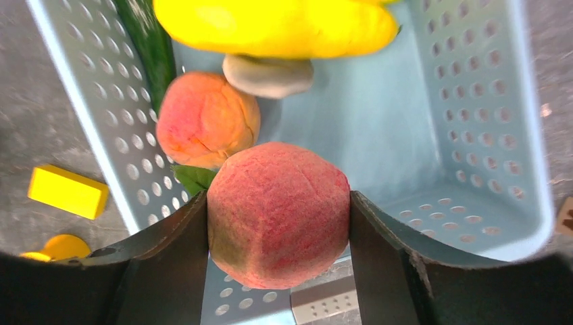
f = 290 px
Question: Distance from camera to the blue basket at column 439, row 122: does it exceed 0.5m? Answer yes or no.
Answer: No

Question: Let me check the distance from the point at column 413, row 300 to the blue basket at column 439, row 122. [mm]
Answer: About 179mm

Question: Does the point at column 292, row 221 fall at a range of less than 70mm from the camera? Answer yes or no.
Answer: No

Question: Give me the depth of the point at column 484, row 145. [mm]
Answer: About 177mm

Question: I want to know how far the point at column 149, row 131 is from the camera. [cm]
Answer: About 18.3cm

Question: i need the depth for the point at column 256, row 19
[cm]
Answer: About 14.7cm

